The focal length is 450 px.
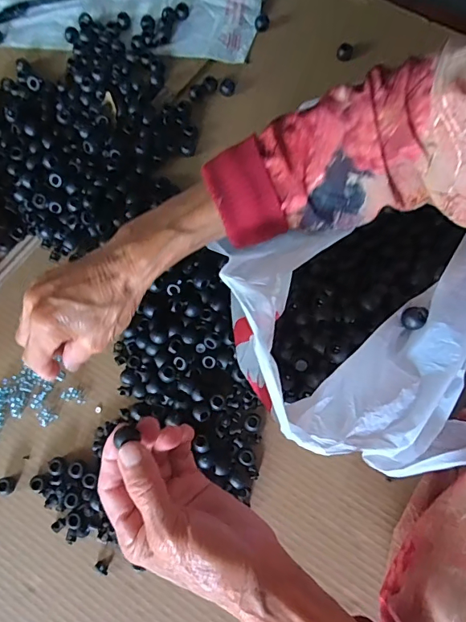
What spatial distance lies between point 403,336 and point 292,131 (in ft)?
0.509

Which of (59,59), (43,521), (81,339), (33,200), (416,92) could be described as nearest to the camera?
(416,92)

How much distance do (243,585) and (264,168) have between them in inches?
9.87

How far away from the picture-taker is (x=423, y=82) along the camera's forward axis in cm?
28.1

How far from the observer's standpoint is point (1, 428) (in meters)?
0.370

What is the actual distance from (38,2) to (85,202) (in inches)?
11.04

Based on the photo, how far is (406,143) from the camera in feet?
0.959

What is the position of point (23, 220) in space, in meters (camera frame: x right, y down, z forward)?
(-0.204, -0.084, 0.430)

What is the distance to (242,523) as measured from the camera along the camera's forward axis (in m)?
0.256

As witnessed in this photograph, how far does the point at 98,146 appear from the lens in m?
0.457

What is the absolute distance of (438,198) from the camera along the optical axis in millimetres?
322

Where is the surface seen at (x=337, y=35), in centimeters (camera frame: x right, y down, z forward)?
(11.0, -29.3, 54.5)

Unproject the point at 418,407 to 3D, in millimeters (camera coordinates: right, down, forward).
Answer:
(118, 65, 294)

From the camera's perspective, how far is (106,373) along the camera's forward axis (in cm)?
39.6

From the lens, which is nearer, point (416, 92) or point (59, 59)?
point (416, 92)

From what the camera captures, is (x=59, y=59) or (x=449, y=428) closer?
(x=449, y=428)

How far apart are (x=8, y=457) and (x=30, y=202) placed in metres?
0.240

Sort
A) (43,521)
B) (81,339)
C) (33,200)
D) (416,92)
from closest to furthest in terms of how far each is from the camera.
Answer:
(416,92) < (81,339) < (43,521) < (33,200)

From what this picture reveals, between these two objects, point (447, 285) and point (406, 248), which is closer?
point (447, 285)

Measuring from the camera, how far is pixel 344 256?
1.247ft

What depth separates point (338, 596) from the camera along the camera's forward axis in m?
0.338

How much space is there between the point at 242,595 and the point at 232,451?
0.145m

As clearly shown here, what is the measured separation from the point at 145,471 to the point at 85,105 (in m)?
0.399
